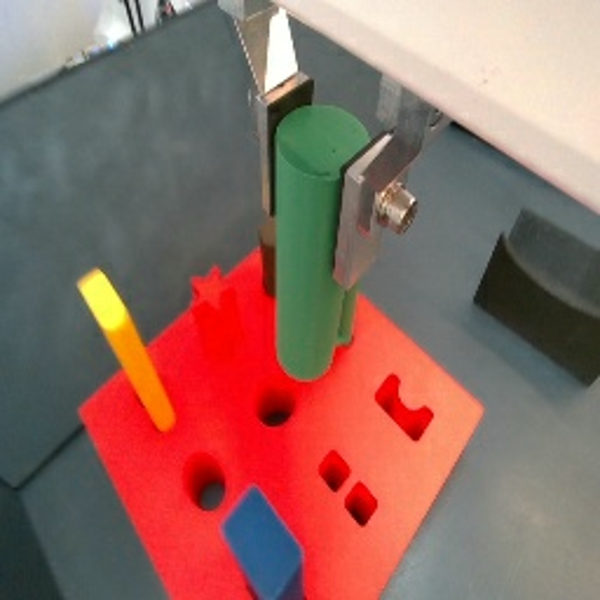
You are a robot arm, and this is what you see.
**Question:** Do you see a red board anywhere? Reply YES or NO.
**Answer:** YES

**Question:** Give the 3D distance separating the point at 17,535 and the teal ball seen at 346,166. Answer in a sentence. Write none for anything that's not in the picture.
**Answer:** none

